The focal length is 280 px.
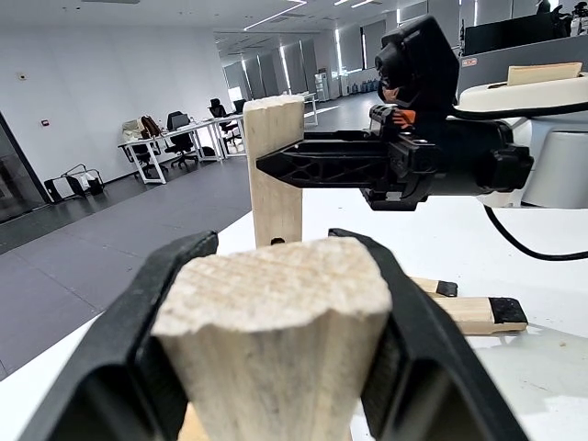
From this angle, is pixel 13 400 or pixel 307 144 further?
pixel 13 400

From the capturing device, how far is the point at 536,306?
0.29 m

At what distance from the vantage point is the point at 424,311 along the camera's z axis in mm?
60

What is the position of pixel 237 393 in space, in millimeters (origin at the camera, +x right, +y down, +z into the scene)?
(-12, 37, 63)

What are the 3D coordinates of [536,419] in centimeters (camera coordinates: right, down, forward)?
(18.1, 13.9, 20.3)

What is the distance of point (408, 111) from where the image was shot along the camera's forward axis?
189mm

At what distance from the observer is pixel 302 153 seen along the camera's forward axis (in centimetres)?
18.3

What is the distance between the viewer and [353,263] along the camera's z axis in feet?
0.22

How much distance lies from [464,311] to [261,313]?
28.2 cm

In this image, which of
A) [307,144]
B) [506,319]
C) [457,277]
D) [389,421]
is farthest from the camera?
[457,277]

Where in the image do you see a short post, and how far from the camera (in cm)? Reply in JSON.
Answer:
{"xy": [270, 313], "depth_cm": 5.6}

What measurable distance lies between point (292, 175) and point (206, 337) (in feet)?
0.47

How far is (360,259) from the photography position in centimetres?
6.7

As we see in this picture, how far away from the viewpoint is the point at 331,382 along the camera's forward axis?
63 mm

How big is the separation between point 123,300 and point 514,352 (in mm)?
319

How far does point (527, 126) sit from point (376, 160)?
126mm

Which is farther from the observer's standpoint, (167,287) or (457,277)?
(457,277)

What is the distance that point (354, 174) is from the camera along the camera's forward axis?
189 mm
